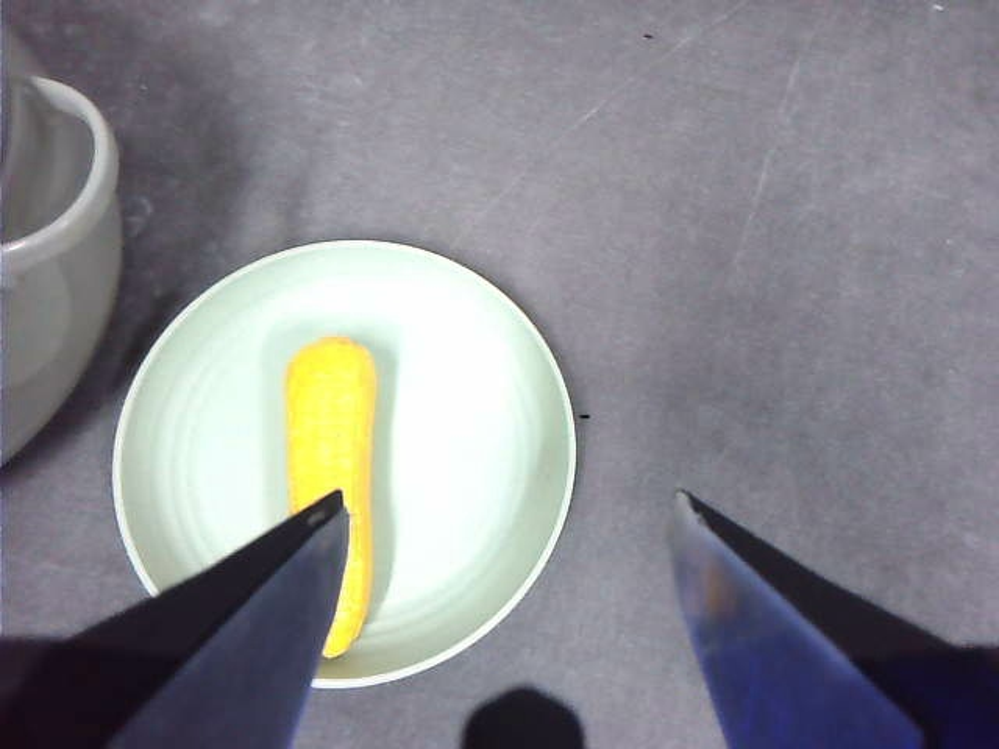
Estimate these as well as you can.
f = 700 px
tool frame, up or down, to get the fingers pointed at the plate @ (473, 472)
down

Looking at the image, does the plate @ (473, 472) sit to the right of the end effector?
Nope.

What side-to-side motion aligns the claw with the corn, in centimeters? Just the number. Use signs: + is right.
-7.8

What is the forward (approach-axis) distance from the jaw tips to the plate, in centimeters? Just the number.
18.5

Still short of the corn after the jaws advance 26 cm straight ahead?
Nope.

